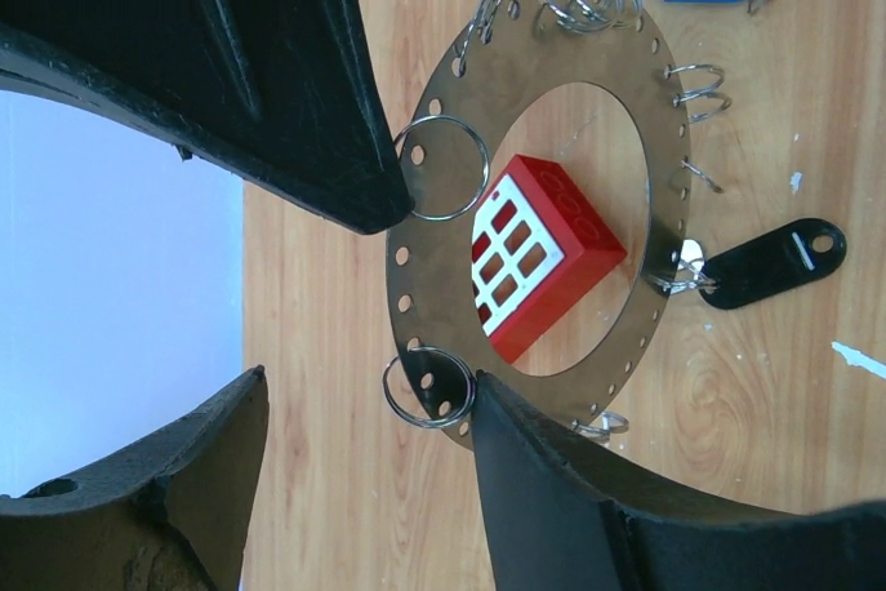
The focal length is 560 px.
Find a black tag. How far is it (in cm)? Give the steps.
Location: (773, 265)
Edge pixels: (761, 237), (783, 292)
Size in the image = √((783 − 761)² + (292 − 237)²) = 59 px
Real size ≈ 2.1 cm
Distance from the camera = focal length × real size ÷ size in the image = 560 × 2.1 ÷ 59 = 19.9 cm
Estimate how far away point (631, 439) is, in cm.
25.1
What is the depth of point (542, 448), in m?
0.095
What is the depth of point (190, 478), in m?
0.084
